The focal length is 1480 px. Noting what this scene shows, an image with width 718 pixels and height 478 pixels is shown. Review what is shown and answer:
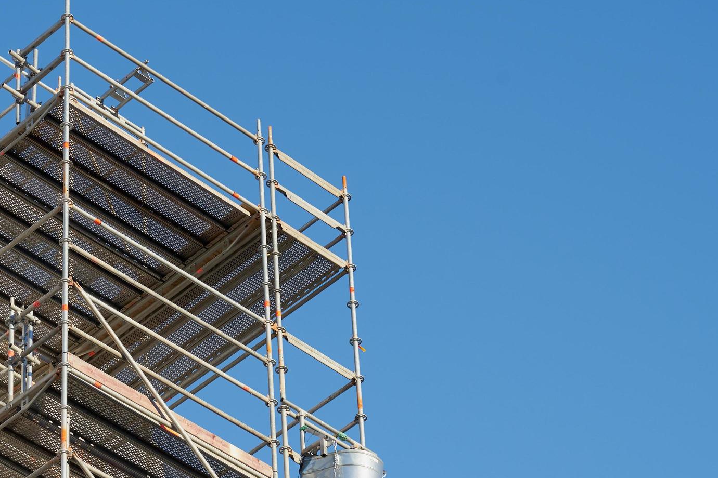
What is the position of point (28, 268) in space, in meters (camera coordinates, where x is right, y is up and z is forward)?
(-4.77, -0.43, 21.41)

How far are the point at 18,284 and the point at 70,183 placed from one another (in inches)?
79.9

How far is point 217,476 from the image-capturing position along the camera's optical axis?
19017 millimetres

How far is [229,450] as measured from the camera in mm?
19234

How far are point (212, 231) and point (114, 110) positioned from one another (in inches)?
113

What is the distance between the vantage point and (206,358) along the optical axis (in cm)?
2248

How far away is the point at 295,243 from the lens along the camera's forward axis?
2186 centimetres

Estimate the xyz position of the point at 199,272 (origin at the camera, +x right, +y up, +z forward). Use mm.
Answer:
(-2313, -487, 21497)

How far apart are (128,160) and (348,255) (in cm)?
395

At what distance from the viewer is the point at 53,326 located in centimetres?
2218

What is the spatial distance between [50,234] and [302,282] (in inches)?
153

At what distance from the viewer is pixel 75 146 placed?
20.2 metres

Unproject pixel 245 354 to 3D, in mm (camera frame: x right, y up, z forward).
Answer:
(-1682, -1713, 22028)

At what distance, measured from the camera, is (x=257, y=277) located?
21759 millimetres

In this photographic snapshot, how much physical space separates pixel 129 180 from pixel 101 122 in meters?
1.11

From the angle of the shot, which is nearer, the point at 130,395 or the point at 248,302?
the point at 130,395

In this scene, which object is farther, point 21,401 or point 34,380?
point 34,380

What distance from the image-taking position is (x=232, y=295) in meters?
21.9

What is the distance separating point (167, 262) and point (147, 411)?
8.44ft

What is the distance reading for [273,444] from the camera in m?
19.6
